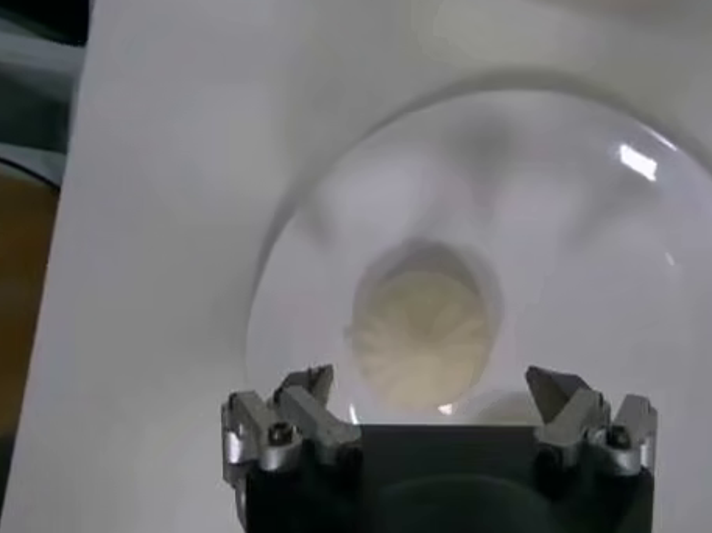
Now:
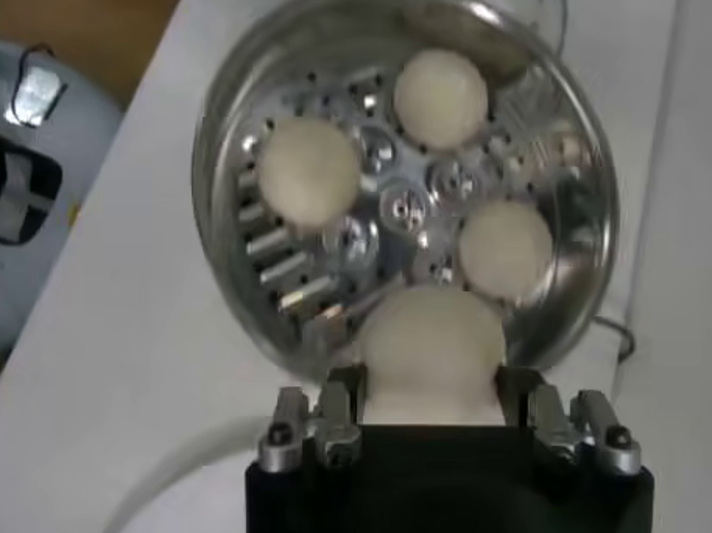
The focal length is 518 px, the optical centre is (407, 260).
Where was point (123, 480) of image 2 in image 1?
[279, 178]
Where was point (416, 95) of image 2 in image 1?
out of view
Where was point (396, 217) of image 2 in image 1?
out of view
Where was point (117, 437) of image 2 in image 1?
[259, 119]
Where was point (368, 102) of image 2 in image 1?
out of view
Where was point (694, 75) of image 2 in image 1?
out of view
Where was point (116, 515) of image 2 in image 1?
[277, 224]
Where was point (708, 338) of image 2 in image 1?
out of view
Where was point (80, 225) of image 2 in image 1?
out of view
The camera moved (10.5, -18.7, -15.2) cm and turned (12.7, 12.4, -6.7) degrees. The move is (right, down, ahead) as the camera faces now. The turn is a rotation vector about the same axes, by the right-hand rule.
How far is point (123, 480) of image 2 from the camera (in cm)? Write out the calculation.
Same point in image 1: (279, 178)
Lens distortion: small
Corrected for the turn = (279, 178) rotated by (-12.7, -12.4, 6.7) degrees = (159, 270)
Shift in y = 270 - 480 = -210 px
Pixels from centre = 270 - 260 = 10 px
Depth = (focal length * move down - pixels from centre * move ahead) / shift = (518 * (-18.7) - 10 * (-15.2)) / (-210) = (-9686.6 - (-152)) / (-210) = -9534.6 / (-210) = 45.4 cm
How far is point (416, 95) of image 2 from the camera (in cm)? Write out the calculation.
Same point in image 1: out of view, so can't triangulate
Depth: about 39.8 cm
